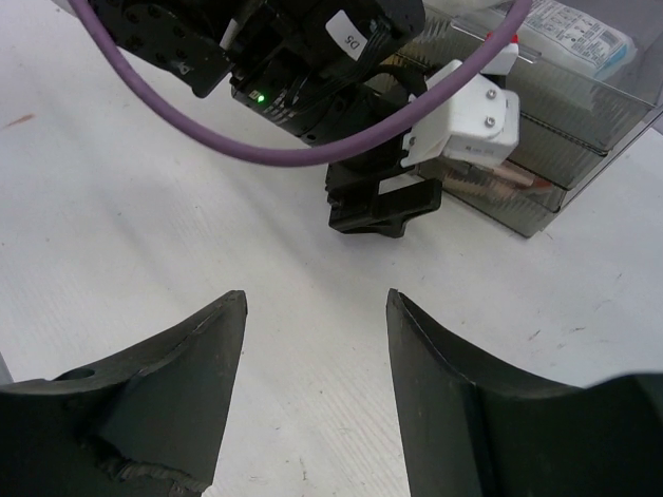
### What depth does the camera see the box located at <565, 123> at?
327 millimetres

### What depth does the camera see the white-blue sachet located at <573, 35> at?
321 millimetres

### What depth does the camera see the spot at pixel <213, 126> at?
455 millimetres

